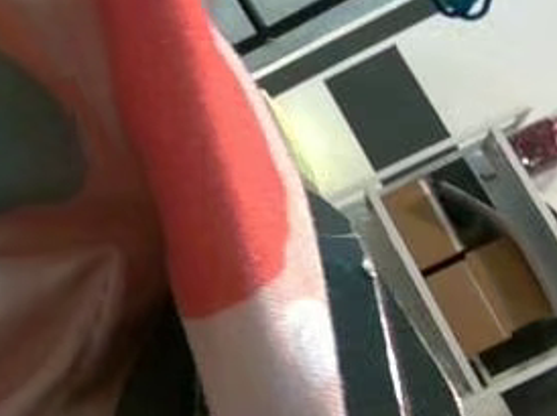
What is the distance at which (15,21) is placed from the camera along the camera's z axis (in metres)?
0.072

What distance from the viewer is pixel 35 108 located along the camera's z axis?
0.078 metres

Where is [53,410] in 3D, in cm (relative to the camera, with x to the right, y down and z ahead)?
(-2.3, 2.1, 8.4)

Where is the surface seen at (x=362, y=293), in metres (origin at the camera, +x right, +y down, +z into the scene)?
(0.008, 0.008, 0.080)

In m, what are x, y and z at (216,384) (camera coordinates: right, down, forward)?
(-0.005, 0.014, 0.065)

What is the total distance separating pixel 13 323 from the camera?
0.274 feet

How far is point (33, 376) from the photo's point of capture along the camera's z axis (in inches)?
3.31

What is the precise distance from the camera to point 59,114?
7.9 centimetres

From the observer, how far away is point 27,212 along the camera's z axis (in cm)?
8.4

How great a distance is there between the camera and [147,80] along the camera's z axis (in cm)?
6.6

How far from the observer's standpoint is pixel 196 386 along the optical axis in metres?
0.072

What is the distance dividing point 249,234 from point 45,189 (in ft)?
0.092

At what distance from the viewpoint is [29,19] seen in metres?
0.072

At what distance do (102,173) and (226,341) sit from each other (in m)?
0.027
